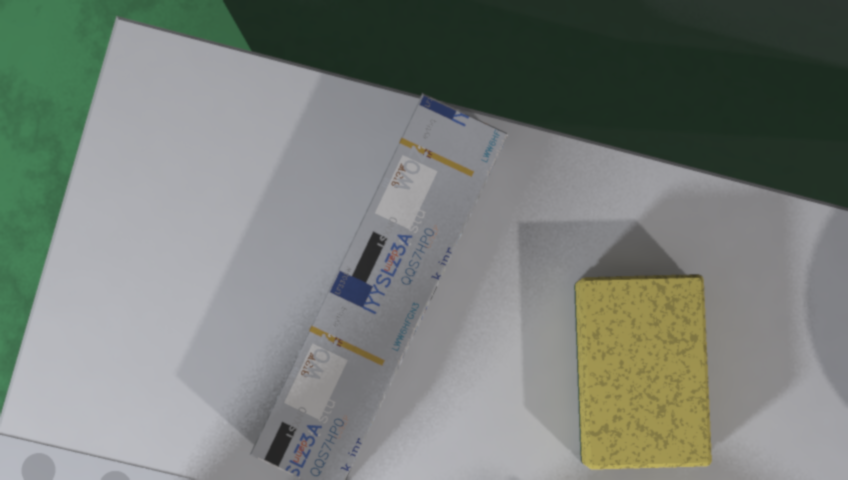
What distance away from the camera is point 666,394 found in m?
0.678

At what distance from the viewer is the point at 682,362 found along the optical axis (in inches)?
26.76

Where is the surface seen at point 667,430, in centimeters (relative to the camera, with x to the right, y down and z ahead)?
(11.7, 9.2, 67.7)

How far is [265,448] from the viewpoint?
668 mm

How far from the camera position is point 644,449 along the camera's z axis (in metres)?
0.676

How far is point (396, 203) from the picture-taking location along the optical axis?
0.678 meters

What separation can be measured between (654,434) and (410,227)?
0.154m

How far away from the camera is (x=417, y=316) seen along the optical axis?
0.674 metres

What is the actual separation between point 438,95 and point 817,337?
51.8 centimetres

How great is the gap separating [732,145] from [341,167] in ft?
1.413

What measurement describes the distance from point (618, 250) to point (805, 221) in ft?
0.317

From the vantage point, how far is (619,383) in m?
0.679

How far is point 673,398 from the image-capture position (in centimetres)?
67.8

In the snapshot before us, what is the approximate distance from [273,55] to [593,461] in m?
0.607

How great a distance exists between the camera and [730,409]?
70.9 cm

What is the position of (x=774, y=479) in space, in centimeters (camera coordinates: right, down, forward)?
(17.6, 12.0, 70.6)

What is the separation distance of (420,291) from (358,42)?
0.408 meters

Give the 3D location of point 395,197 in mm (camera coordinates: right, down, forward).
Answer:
(-14, -21, 679)
